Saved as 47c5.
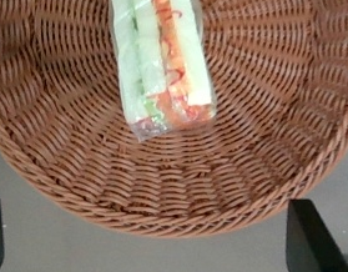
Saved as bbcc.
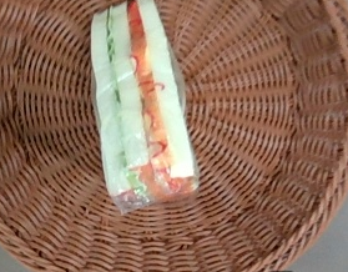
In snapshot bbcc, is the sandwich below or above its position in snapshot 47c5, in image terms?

below

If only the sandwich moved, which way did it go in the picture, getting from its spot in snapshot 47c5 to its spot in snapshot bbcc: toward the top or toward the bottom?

toward the bottom

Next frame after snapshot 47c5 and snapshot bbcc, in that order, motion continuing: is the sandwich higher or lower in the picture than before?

lower

